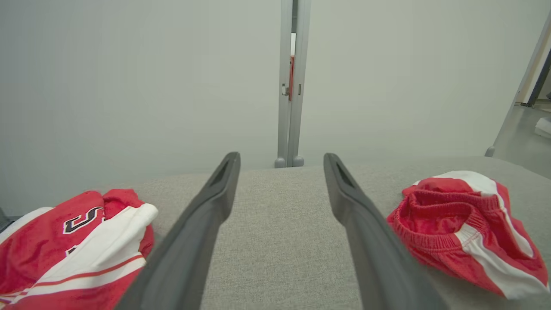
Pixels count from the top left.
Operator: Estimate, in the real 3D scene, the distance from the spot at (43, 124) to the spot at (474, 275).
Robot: Roughly 0.977 meters in a straight line.
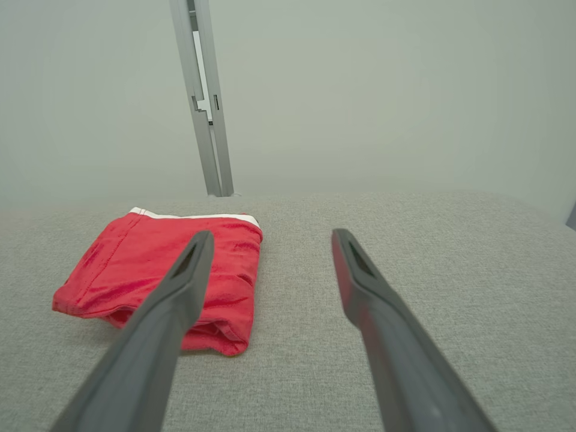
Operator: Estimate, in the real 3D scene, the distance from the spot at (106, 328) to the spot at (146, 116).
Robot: Roughly 0.626 meters in a straight line.
